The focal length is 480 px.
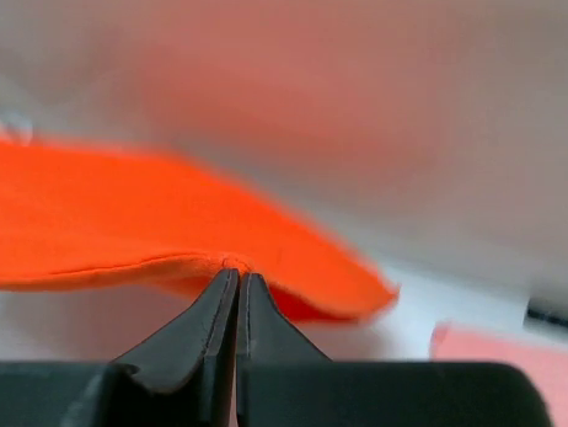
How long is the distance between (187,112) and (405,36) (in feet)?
0.943

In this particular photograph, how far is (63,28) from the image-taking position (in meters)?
0.594

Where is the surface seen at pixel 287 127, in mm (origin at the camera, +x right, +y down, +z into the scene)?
(3, -101, 574)

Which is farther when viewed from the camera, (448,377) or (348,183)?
(348,183)

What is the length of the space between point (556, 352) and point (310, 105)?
1.308 feet

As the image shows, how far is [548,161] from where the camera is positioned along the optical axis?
48.4 cm

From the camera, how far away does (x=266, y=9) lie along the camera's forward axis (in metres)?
0.479

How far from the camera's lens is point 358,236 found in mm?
659

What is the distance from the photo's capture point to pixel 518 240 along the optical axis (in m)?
0.566

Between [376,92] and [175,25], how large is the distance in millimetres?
232

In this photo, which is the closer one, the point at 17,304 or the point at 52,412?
the point at 52,412

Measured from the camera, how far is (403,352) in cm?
61.5

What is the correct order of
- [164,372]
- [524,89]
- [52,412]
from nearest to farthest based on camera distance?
[52,412] → [164,372] → [524,89]

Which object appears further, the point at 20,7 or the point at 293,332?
the point at 20,7

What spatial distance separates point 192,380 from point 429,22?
43.4 centimetres

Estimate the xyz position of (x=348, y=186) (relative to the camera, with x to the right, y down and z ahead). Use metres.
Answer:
(0.079, -0.033, 0.603)

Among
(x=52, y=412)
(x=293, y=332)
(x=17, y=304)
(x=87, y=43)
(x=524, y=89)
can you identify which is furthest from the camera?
(x=17, y=304)

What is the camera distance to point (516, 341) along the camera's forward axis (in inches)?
24.20

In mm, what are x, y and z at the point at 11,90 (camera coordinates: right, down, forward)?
(-416, -188, 718)

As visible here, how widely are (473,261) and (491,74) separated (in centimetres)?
25.9

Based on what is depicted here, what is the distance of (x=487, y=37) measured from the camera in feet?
1.392

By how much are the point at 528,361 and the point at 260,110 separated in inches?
16.65

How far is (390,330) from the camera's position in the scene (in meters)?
0.638
